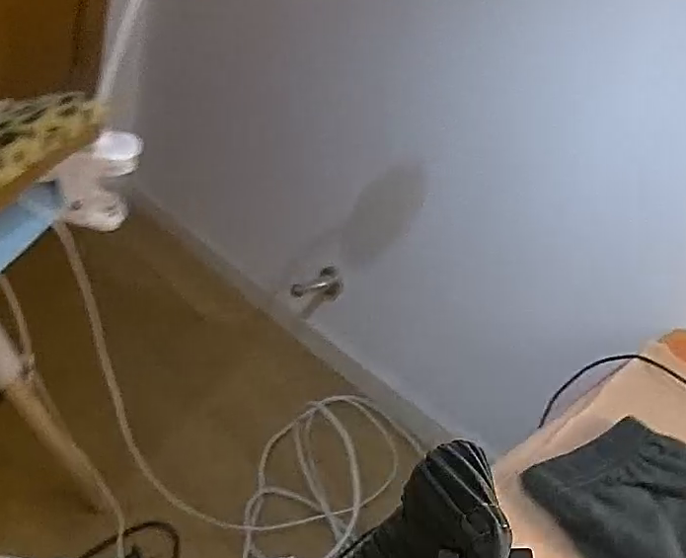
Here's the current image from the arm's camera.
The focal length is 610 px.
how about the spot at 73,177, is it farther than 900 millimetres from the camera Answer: nope
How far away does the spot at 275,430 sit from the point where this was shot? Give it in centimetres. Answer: Roughly 78.9 centimetres.
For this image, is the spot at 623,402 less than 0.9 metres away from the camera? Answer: yep
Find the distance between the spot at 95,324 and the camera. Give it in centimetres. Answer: Roughly 94.5 centimetres from the viewpoint.
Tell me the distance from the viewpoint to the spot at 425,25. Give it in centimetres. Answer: Estimated at 67.5 centimetres.
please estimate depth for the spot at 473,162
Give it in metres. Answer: 0.670 metres.
